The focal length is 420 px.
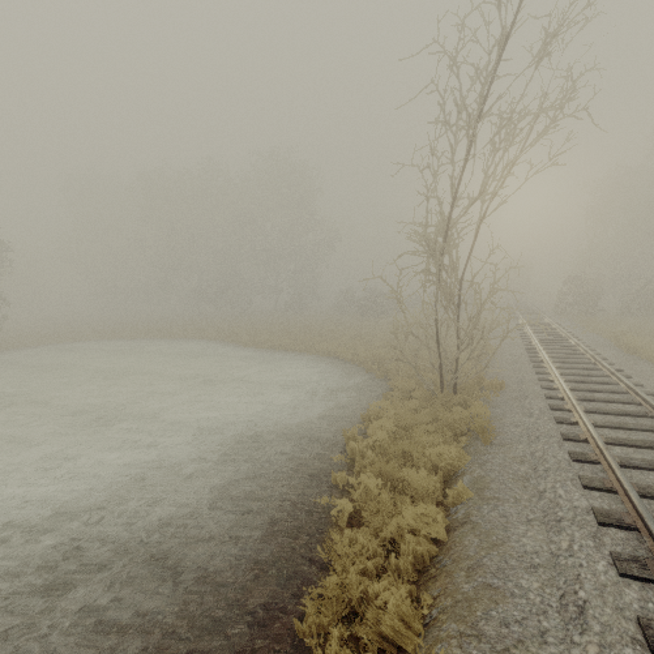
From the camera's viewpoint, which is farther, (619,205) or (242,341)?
(619,205)

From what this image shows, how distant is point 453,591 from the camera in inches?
176

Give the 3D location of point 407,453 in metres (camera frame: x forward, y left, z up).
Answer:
(8.20, -1.57, -2.52)

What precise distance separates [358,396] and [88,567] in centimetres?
967

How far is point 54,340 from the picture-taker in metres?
30.8

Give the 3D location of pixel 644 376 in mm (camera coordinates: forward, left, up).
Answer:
(13535, -9851, -1600)

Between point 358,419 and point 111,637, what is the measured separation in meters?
8.03

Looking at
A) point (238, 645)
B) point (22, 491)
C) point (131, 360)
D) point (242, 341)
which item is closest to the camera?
point (238, 645)

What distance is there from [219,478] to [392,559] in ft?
13.9

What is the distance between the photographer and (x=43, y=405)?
14206mm

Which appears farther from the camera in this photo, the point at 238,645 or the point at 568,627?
the point at 238,645

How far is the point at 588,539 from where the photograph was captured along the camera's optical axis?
5001 millimetres

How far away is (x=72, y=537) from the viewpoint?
6354 mm

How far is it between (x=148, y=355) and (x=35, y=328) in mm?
19245

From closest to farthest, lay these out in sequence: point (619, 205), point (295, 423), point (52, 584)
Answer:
point (52, 584) < point (295, 423) < point (619, 205)

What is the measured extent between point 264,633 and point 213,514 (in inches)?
110

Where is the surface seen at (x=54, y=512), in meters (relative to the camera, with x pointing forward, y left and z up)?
(7.12, 4.95, -3.36)

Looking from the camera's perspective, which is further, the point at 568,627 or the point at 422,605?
the point at 422,605

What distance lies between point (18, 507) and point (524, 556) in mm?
8468

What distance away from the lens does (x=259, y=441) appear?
10.2 metres
